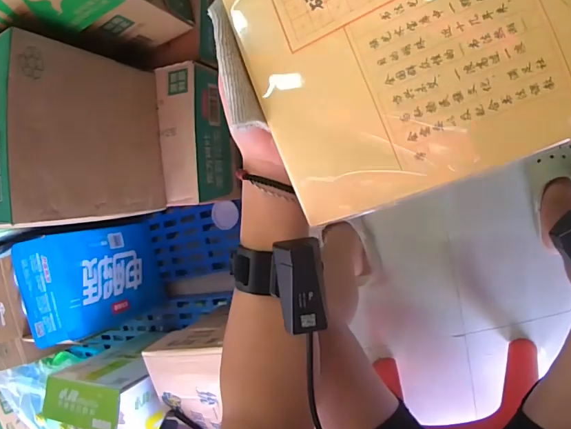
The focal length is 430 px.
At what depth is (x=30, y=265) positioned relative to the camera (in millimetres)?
684

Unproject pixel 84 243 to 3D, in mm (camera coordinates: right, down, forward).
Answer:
(-426, 73, 821)

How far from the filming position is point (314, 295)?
29.9 cm

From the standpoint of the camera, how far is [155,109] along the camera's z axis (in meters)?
0.688

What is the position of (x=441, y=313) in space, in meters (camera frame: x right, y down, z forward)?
(0.329, 0.224, 0.864)

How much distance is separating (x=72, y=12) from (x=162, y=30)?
7.59 inches

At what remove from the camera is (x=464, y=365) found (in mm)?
844

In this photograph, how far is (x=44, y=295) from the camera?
69.9 cm

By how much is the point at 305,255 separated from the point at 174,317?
89.1cm

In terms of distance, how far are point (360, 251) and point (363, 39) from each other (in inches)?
25.11

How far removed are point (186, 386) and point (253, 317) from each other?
41.2cm

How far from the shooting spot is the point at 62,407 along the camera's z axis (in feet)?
2.344

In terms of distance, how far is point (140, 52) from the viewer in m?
0.669

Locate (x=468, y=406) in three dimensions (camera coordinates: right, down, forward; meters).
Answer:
(0.397, 0.460, 0.847)

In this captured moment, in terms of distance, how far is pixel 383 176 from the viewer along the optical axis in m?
0.258

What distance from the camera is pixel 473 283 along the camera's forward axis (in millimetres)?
829

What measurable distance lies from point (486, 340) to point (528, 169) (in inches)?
14.91
